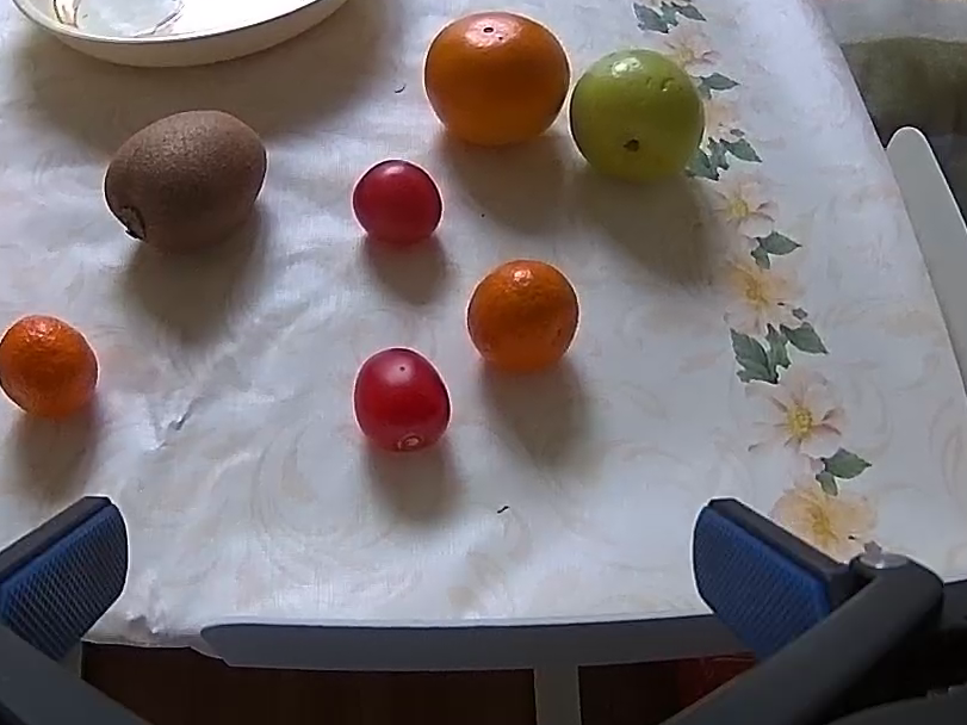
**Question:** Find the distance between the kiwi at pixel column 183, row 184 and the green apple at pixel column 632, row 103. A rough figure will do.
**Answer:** 17 centimeters

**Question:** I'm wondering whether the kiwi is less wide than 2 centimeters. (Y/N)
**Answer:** N

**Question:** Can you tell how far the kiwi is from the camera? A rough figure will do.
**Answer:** 30 centimeters

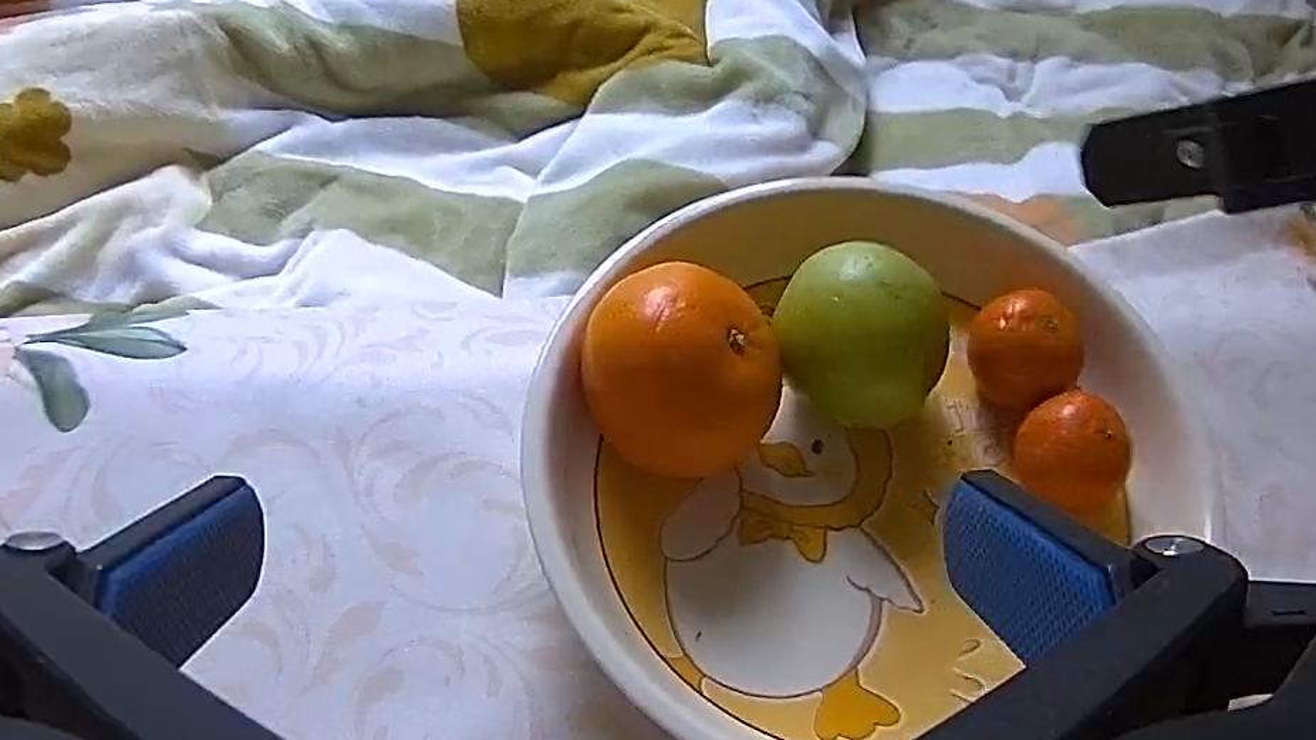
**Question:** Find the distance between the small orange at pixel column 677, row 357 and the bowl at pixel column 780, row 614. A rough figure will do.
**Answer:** 7 centimeters

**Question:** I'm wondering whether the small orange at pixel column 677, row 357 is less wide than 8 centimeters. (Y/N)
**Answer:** Y

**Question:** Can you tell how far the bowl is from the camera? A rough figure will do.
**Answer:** 27 centimeters

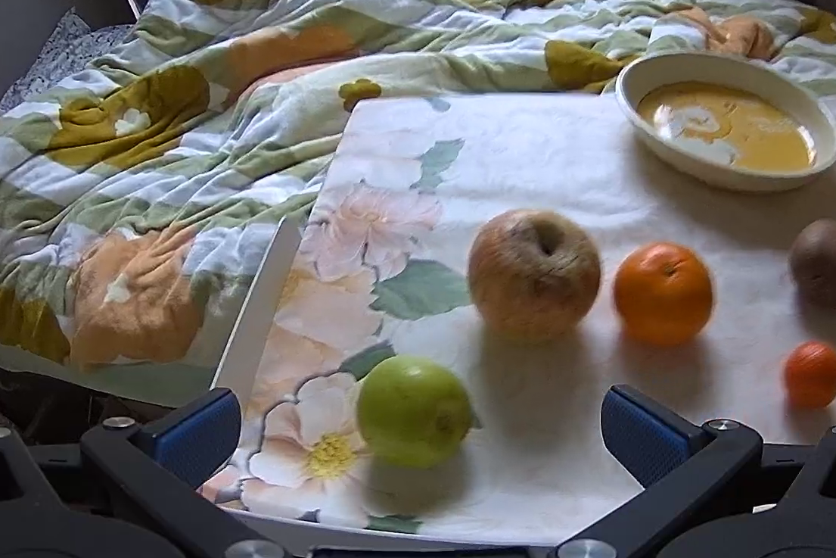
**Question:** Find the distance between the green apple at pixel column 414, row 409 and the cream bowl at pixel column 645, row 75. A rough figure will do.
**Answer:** 37 centimeters

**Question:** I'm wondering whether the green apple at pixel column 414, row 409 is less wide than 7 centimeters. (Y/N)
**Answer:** Y

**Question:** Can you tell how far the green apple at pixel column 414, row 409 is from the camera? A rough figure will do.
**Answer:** 23 centimeters

